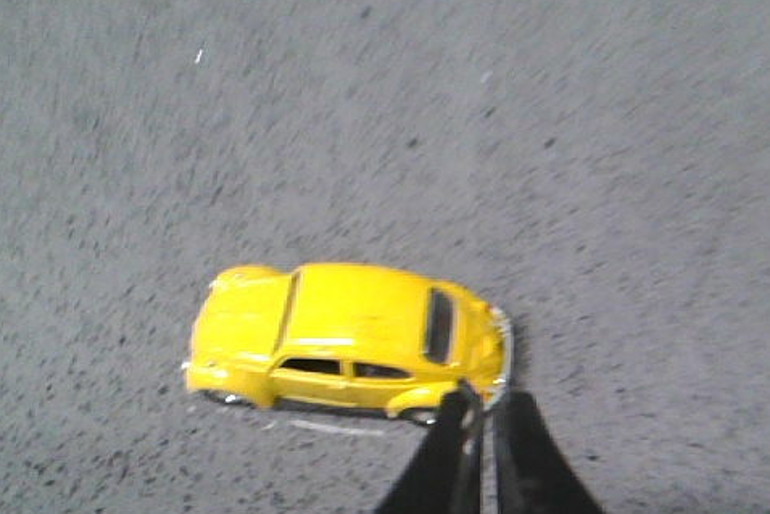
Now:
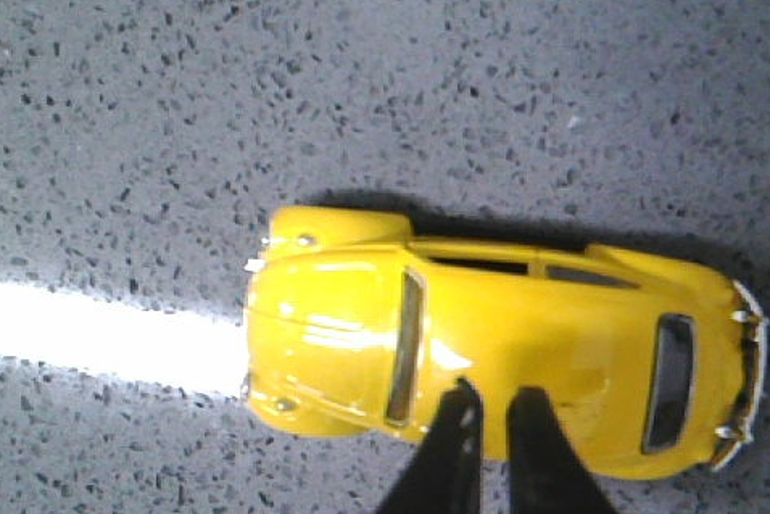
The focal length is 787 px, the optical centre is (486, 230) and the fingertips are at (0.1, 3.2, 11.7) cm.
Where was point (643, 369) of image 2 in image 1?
[418, 309]
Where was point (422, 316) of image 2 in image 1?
[297, 294]
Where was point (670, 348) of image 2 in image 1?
[437, 303]
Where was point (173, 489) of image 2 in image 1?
[120, 466]
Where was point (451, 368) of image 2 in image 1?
[314, 319]
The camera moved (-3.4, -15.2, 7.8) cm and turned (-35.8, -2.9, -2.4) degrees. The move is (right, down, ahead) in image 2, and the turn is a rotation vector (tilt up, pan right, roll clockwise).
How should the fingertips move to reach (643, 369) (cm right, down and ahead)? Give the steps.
Same point in image 1: (418, 309)
Lens distortion: small
Corrected for the turn = (418, 309) rotated by (35.8, 2.9, 2.4) degrees = (460, -228)
Shift in y = -228 − 369 = -597 px
Pixels from centre = -228 − 230 = -458 px
Depth = (focal length × move down − pixels from centre × move ahead) / shift = (787 × (-15.2) − (-458) × 7.8) / (-597) = (-11962.4 − (-3572.4)) / (-597) = -8390 / (-597) = 14.1 cm
Right of the camera = (x − centre x) × depth / focal length = (643 − 486) × 14.1 / 787 = 2.8 cm
Down from the camera = (y − centre y) × depth / focal length = (369 − 230) × 14.1 / 787 = 2.5 cm
Offset = (right, down, depth) − fingertips = (2.8, 2.5, 14.1) − (0.1, 3.2, 11.7) = (2.7, -0.7, 2.4) cm
Between the fingers? no
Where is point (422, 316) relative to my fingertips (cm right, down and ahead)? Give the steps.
Same point in image 1: (297, 294)
Lens distortion: small
Corrected for the turn = (297, 294) rotated by (35.8, 2.9, 2.4) degrees = (321, -252)
Shift in y = -252 − 316 = -568 px
Pixels from centre = -252 − 230 = -482 px
Depth = (focal length × move down − pixels from centre × move ahead) / shift = (787 × (-15.2) − (-482) × 7.8) / (-568) = (-11962.4 − (-3759.6)) / (-568) = -8202.8 / (-568) = 14.4 cm
Right of the camera = (x − centre x) × depth / focal length = (422 − 486) × 14.4 / 787 = -1.2 cm
Down from the camera = (y − centre y) × depth / focal length = (316 − 230) × 14.4 / 787 = 1.6 cm
Offset = (right, down, depth) − fingertips = (-1.2, 1.6, 14.4) − (0.1, 3.2, 11.7) = (-1.3, -1.6, 2.7) cm
Between the fingers? no
